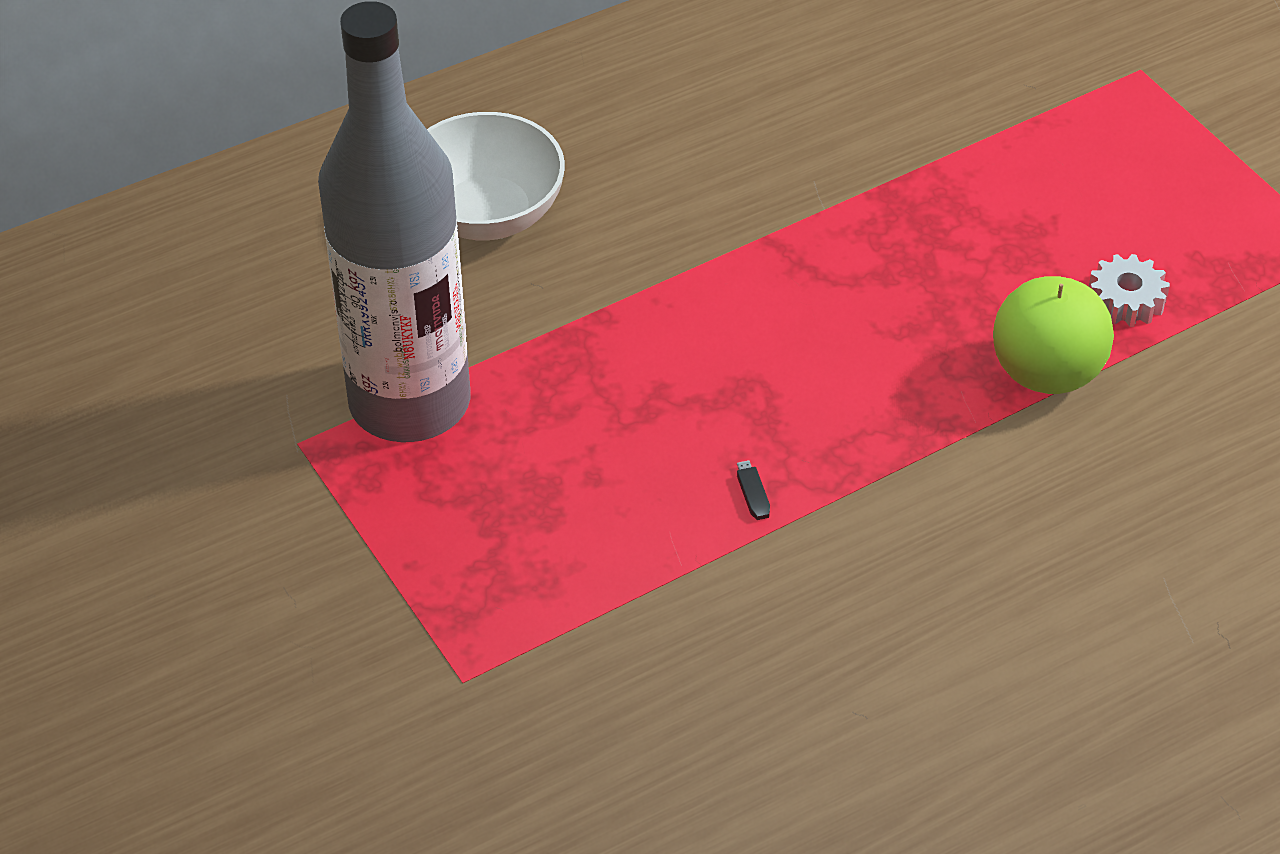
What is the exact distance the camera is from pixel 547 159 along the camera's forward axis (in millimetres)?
1732

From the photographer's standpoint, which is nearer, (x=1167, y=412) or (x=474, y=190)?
(x=1167, y=412)

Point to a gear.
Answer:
[1135,280]

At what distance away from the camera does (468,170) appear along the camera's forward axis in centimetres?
175.1

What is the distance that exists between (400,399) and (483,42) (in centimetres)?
56.5

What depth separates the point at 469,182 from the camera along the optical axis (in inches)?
68.84

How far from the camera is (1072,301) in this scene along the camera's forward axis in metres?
1.586

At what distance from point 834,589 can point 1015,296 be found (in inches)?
8.70

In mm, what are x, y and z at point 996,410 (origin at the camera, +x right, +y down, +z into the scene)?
(219, -10, 1618)

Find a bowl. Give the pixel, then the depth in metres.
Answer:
[499, 172], 1.752 metres

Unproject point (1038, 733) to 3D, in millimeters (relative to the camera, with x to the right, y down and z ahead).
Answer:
(221, 170, 1461)

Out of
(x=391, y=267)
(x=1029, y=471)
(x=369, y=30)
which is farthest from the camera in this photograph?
(x=1029, y=471)

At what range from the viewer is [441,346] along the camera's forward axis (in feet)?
5.098

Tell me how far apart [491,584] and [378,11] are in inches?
13.46

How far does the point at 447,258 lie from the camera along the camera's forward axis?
151.1 centimetres

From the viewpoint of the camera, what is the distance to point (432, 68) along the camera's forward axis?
6.734 ft

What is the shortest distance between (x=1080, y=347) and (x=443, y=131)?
1.475 ft

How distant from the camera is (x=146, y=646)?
4.936 ft

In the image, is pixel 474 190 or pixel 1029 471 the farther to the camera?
pixel 474 190
